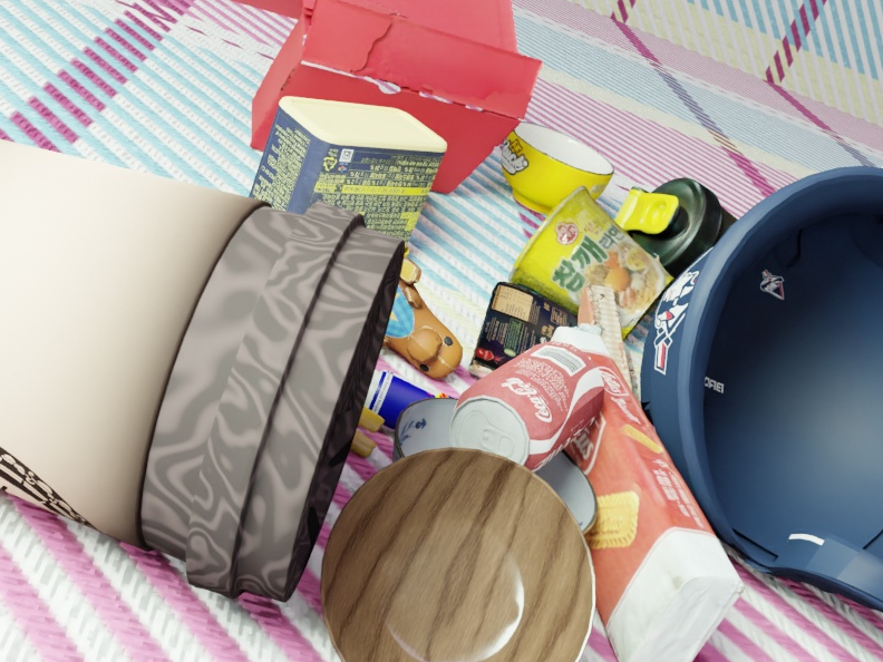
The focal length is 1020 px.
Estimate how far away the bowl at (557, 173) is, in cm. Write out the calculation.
Edge pixels: (501, 145), (600, 195)
True size ≈ 11.5 cm
Size in the image = √((600 − 501)² + (195 − 145)²) = 111 px
Depth = focal length × true size ÷ size in the image = 1020 × 11.5 ÷ 111 = 105.7 cm
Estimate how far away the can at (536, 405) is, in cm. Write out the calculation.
Edge pixels: (468, 448), (589, 353)
True size ≈ 8.0 cm
Size in the image = √((589 − 468)² + (448 − 353)²) = 154 px
Depth = focal length × true size ÷ size in the image = 1020 × 8.0 ÷ 154 = 53.0 cm
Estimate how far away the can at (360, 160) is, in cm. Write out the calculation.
Edge pixels: (265, 143), (433, 184)
True size ≈ 13.0 cm
Size in the image = √((433 − 265)² + (184 − 143)²) = 173 px
Depth = focal length × true size ÷ size in the image = 1020 × 13.0 ÷ 173 = 76.6 cm
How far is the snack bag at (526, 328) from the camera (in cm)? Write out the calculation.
Edge pixels: (469, 370), (574, 312)
True size ≈ 8.9 cm
Size in the image = √((574 − 469)² + (370 − 312)²) = 120 px
Depth = focal length × true size ÷ size in the image = 1020 × 8.9 ÷ 120 = 75.7 cm
